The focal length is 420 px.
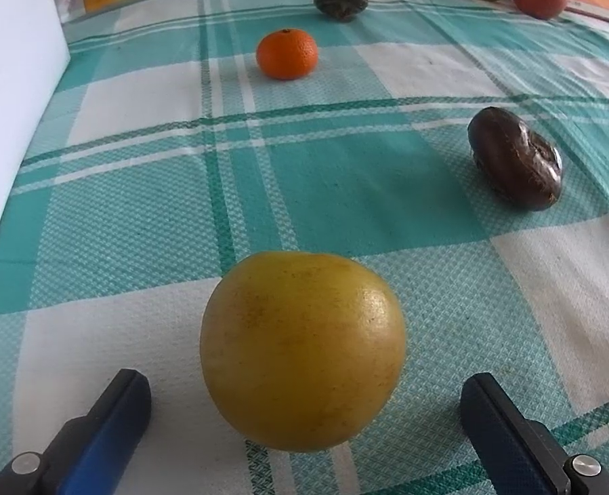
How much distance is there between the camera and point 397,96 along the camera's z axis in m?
0.214

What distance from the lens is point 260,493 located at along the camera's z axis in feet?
0.314

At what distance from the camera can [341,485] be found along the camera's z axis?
97mm

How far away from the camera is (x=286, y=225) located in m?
0.154

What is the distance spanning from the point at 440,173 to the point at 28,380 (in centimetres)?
18.0

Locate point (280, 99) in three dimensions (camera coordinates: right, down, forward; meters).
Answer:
(-0.013, -0.078, 0.212)

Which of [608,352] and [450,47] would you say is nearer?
[608,352]

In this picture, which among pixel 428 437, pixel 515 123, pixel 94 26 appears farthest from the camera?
pixel 94 26

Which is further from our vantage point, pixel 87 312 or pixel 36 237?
pixel 36 237

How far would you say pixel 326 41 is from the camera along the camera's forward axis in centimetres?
26.2

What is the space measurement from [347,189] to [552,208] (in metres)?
0.094

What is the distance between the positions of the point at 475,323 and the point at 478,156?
68 mm

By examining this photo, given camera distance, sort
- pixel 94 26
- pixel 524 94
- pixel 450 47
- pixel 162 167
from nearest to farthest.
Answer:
pixel 162 167 → pixel 524 94 → pixel 450 47 → pixel 94 26

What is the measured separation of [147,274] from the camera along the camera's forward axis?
13.9cm

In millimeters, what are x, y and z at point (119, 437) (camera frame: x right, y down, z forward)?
(-46, 47, 88)

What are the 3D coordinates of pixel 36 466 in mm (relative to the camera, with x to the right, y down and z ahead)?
(-56, 45, 64)

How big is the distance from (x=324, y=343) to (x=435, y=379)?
55 mm

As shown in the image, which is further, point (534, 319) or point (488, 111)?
point (488, 111)

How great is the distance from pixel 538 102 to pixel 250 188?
188 millimetres

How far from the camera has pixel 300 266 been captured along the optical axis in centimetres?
8.7

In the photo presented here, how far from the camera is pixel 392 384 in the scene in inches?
3.43

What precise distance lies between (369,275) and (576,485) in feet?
0.212

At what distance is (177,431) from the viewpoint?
0.105 m
